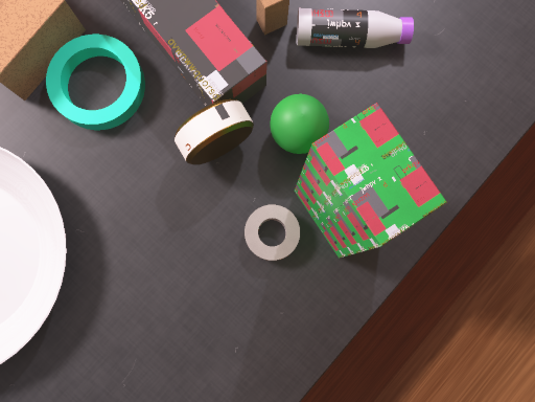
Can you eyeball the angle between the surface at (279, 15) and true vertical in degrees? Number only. 0
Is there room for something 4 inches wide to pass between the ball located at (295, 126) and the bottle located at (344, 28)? nope
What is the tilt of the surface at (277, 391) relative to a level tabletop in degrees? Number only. 0
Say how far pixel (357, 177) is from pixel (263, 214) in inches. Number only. 8
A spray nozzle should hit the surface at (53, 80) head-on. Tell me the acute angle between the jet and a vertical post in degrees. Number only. 0
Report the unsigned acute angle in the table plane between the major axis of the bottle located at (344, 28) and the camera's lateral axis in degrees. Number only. 2
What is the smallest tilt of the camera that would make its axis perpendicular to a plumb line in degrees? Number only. 82
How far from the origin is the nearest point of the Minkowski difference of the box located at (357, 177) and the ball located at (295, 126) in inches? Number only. 1
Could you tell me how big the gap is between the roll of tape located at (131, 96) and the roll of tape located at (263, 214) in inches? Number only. 7
